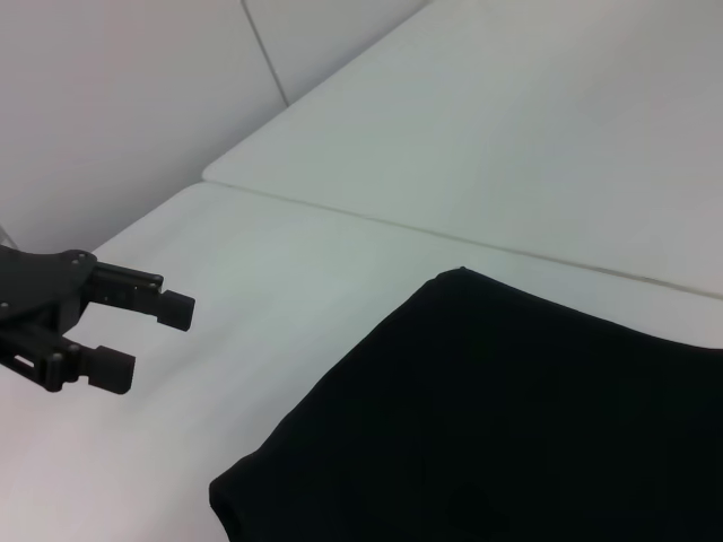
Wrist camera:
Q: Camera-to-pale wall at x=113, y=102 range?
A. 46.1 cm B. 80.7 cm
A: B. 80.7 cm
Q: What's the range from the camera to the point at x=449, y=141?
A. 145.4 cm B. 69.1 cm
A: B. 69.1 cm
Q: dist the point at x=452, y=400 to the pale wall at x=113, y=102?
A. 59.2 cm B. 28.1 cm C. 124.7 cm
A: A. 59.2 cm
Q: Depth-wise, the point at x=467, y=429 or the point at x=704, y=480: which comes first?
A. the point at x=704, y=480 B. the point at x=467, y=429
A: A. the point at x=704, y=480
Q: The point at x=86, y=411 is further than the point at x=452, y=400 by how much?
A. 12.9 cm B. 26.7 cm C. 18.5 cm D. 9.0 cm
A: A. 12.9 cm
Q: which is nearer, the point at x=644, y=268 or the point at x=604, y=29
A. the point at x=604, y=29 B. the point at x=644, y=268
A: B. the point at x=644, y=268
